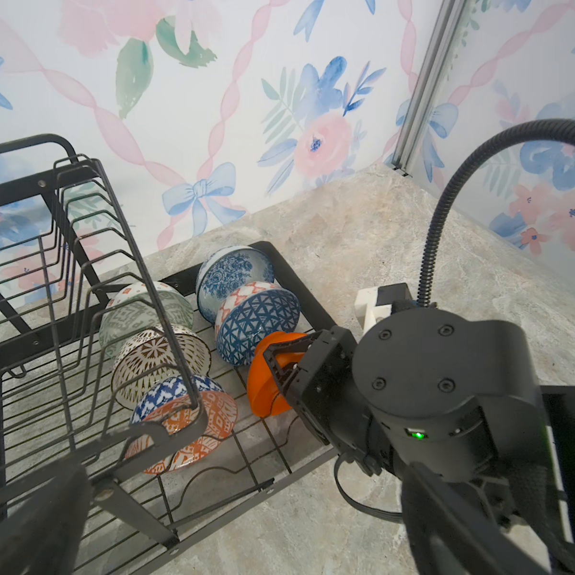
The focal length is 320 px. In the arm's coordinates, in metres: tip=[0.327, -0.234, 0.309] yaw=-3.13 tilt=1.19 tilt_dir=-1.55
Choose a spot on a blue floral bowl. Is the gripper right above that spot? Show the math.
Blue floral bowl: pixel (235, 266)
Going straight down, the gripper lands at: (252, 565)
Offset right in the image ≈ -0.016 m
Offset up in the image ≈ 0.291 m
Image right, in the arm's axes = (cos(yaw), sin(yaw)) = (cos(-3.13), sin(-3.13)) = (-1.000, -0.012)
Image up, in the arm's axes = (-sin(yaw), cos(yaw)) = (0.012, -1.000)
Move = offset right * image right + offset up * image up = -0.016 * (-1.000, -0.012) + 0.291 * (0.012, -1.000) = (0.019, -0.291) m
Goal = tip + move = (0.327, -0.234) + (0.019, -0.291) = (0.346, -0.525) m
Length of the move = sqrt(0.019^2 + (-0.291)^2) = 0.292 m
Lined up (within 0.02 m)? 0.292 >= 0.02, so no
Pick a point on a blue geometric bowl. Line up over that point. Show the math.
Blue geometric bowl: pixel (267, 314)
Going straight down, the gripper lands at: (252, 565)
Offset right in the image ≈ 0.023 m
Offset up in the image ≈ 0.214 m
Image right, in the arm's axes = (cos(yaw), sin(yaw)) = (cos(-3.13), sin(-3.13)) = (-1.000, -0.012)
Image up, in the arm's axes = (-sin(yaw), cos(yaw)) = (0.012, -1.000)
Move = offset right * image right + offset up * image up = 0.023 * (-1.000, -0.012) + 0.214 * (0.012, -1.000) = (-0.020, -0.214) m
Goal = tip + move = (0.327, -0.234) + (-0.020, -0.214) = (0.307, -0.448) m
Length of the move = sqrt((-0.020)^2 + (-0.214)^2) = 0.215 m
Lined up before moving (within 0.02 m)? 0.215 >= 0.02, so no
